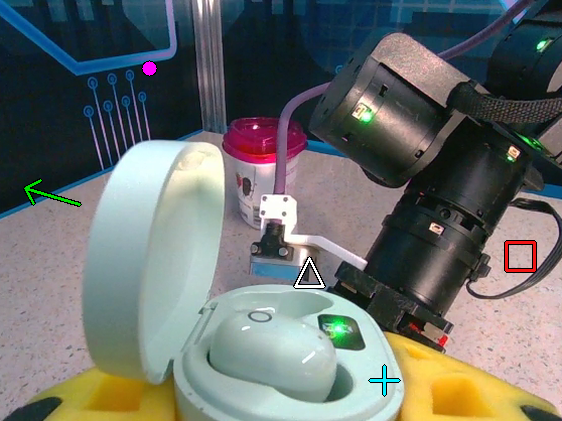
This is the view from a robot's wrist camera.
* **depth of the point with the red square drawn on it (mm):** 417
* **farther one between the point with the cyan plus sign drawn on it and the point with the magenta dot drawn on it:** point with the magenta dot drawn on it
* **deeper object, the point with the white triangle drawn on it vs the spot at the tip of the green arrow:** spot at the tip of the green arrow
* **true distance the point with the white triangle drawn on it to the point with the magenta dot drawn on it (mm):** 584
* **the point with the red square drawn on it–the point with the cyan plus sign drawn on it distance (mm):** 431
